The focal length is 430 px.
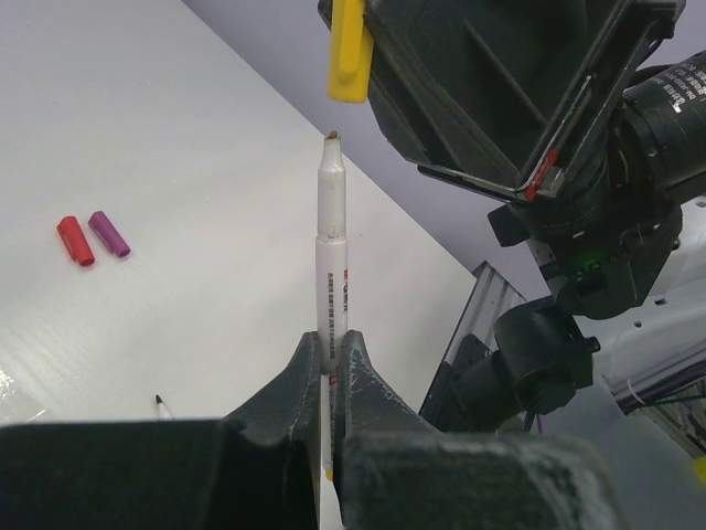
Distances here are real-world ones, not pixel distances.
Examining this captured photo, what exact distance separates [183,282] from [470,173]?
28.3 centimetres

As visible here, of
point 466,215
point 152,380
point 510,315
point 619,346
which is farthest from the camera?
point 466,215

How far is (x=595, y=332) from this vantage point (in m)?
0.363

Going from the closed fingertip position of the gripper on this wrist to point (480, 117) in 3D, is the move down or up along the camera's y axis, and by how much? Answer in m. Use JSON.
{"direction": "up", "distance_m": 0.073}

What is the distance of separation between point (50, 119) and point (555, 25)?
1.399 feet

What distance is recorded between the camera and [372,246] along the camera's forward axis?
557mm

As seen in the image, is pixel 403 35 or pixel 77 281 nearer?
pixel 403 35

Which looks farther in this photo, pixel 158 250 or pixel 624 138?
pixel 158 250

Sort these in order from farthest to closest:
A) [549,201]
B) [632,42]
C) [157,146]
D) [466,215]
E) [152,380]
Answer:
1. [466,215]
2. [157,146]
3. [152,380]
4. [549,201]
5. [632,42]

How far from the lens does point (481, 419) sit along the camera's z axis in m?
0.433

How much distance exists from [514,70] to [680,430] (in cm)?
82.5

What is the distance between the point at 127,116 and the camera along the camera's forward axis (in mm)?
445

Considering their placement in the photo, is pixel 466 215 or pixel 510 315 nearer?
pixel 510 315

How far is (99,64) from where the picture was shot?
0.472 metres

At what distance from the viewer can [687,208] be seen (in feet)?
0.894

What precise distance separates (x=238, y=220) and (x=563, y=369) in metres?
0.337

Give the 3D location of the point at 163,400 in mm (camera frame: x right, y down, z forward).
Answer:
(-133, 90, 292)

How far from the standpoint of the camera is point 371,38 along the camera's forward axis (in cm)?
10.7

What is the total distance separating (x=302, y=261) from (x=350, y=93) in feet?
1.171

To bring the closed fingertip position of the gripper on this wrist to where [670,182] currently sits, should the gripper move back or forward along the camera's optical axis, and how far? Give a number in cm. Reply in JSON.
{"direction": "forward", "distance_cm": 6.7}

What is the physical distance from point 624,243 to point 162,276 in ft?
1.095

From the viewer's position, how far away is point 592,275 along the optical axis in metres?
0.255

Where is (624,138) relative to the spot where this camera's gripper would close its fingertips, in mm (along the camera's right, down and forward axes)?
(144, -91, 68)

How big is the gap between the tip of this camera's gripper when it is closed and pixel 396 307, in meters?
0.364

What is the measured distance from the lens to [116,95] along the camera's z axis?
45.6cm

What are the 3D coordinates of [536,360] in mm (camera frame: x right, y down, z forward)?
(152, 78, 365)

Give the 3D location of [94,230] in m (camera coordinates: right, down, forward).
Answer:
(-0.213, -0.031, 0.342)
